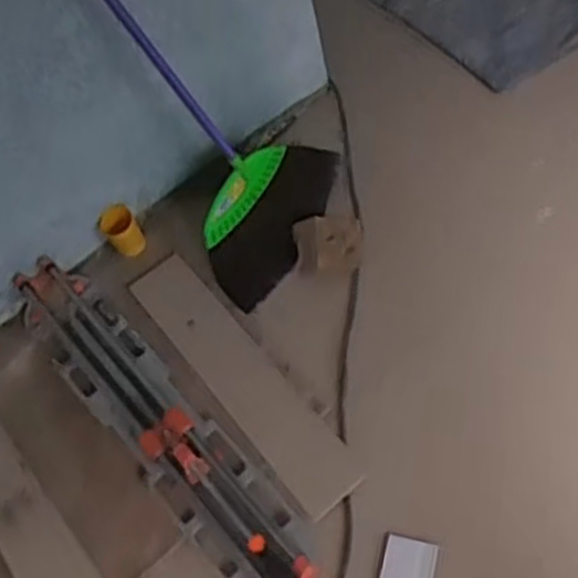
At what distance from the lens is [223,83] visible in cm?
165.7

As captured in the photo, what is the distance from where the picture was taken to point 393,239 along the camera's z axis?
163.2 cm

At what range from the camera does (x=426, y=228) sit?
165.5 centimetres

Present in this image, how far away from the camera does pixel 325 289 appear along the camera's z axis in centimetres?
152.5

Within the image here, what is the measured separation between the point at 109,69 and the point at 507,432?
37.68 inches

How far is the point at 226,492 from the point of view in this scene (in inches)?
55.09

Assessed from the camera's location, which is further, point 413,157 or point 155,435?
point 413,157

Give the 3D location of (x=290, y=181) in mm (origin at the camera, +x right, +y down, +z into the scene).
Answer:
(2, -207, 1627)

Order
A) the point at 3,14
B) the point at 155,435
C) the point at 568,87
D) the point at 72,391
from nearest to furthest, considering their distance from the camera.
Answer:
the point at 3,14 → the point at 155,435 → the point at 72,391 → the point at 568,87

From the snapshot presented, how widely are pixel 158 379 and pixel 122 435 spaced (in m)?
0.107

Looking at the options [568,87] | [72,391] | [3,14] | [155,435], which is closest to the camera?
[3,14]

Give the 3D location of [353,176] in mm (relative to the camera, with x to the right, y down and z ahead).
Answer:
(128, -226, 1682)

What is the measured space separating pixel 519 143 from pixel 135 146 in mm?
787

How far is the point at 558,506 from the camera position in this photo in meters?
1.509

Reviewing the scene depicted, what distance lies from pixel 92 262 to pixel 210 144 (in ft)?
1.131

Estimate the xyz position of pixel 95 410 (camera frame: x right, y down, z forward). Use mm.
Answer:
(-328, 204, 1531)

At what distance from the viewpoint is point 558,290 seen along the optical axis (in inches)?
63.79

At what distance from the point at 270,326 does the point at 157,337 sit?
20.7 cm

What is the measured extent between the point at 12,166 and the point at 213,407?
0.531 meters

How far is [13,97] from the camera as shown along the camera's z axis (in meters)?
1.395

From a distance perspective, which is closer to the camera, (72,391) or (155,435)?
(155,435)

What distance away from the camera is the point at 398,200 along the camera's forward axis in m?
1.670

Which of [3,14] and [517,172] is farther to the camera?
[517,172]
